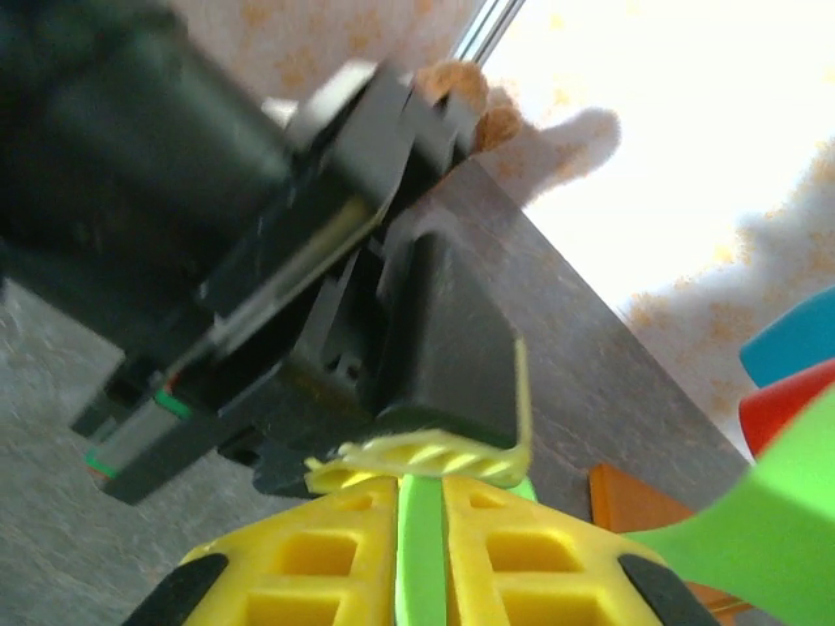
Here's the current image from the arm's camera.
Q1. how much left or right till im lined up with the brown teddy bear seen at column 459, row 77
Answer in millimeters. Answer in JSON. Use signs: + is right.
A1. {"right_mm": 30}

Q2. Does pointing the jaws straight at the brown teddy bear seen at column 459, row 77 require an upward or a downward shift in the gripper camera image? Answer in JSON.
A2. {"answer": "up"}

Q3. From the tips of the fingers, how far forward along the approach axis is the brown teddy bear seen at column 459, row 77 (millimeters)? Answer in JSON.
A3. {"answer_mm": 390}

